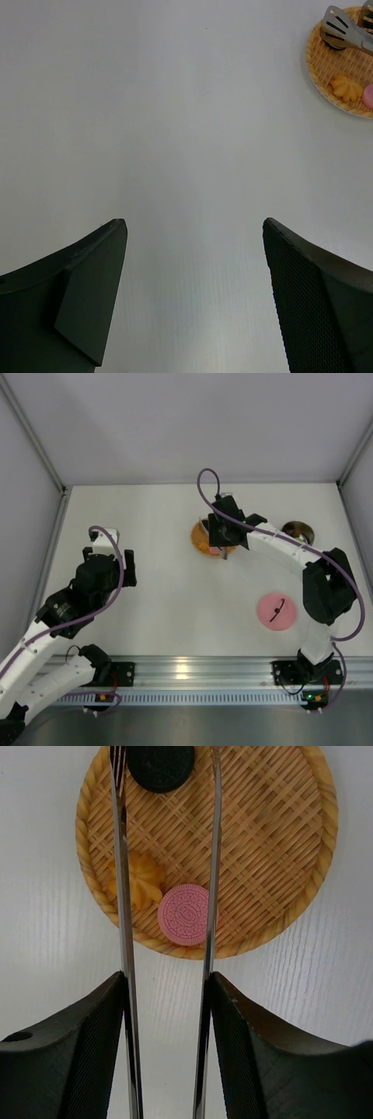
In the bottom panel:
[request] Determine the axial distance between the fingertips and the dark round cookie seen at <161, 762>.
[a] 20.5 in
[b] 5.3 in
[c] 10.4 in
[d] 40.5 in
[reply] [b] 5.3 in
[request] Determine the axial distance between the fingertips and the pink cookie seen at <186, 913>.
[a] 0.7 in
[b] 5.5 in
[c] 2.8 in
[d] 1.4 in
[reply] [c] 2.8 in
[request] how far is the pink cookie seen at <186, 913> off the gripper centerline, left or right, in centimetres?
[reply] right by 1.3 cm
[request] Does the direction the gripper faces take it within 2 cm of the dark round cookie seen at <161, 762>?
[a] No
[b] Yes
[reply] [a] No
